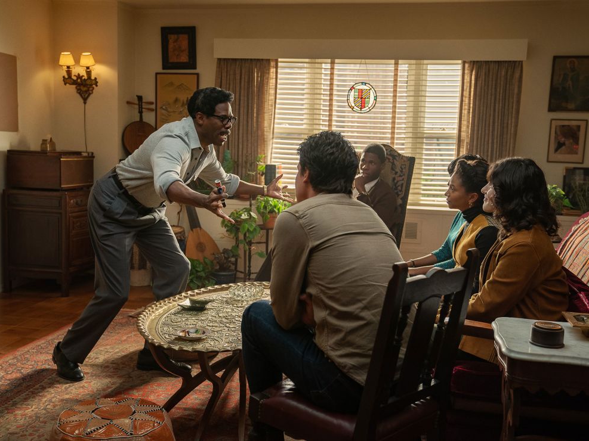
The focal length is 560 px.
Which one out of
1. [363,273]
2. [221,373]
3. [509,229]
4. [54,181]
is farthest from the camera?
[54,181]

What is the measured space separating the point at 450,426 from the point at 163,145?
191 cm

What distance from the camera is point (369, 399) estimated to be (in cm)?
156

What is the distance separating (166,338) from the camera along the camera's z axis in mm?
2459

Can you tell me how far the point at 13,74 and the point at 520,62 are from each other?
4748mm

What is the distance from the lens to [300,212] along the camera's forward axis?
177 cm

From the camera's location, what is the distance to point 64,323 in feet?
14.3

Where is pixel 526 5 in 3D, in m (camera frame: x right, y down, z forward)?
(2.20, -2.05, 5.32)

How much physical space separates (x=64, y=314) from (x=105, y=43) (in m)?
2.82

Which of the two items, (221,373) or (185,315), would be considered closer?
(185,315)

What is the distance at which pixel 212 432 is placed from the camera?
2.63 m

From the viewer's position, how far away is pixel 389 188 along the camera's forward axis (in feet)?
14.4

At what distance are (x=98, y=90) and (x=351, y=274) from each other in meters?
4.93

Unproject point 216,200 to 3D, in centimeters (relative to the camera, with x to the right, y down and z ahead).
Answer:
(-36, -9, 262)

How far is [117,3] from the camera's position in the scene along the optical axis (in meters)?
5.68

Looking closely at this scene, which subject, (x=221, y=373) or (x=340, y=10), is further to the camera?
(x=340, y=10)

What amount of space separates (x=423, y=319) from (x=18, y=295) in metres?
4.56

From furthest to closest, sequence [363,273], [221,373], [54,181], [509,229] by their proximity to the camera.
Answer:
[54,181] → [221,373] → [509,229] → [363,273]

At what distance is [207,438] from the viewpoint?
2578mm

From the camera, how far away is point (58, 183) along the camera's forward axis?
16.8ft

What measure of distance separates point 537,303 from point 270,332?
107 cm

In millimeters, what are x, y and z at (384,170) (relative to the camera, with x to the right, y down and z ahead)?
(718, -397, 4470)

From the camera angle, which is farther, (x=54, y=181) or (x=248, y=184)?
(x=54, y=181)
